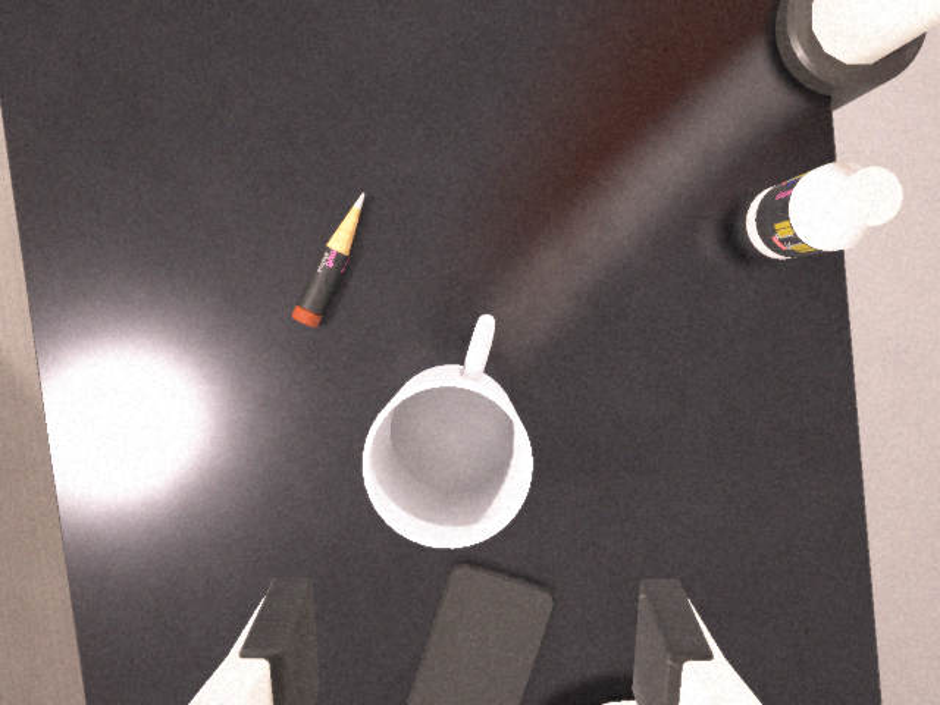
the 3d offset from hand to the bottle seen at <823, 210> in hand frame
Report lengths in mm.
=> right by 188 mm, up by 57 mm, forward by 281 mm
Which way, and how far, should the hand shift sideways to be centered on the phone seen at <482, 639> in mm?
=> right by 5 mm
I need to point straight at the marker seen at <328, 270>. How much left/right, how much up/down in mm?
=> left by 94 mm, up by 13 mm
